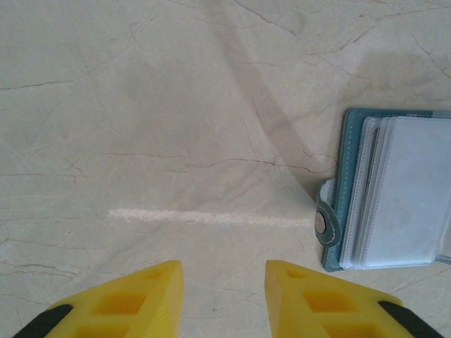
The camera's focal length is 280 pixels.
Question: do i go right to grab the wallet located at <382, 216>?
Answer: Yes.

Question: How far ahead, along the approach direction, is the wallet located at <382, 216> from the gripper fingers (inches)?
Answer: 2.7 inches.

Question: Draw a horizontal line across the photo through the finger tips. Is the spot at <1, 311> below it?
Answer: Yes.

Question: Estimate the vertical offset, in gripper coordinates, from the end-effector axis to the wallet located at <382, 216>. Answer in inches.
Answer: 1.0 inches down.

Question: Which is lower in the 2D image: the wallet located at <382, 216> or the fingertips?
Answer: The fingertips.

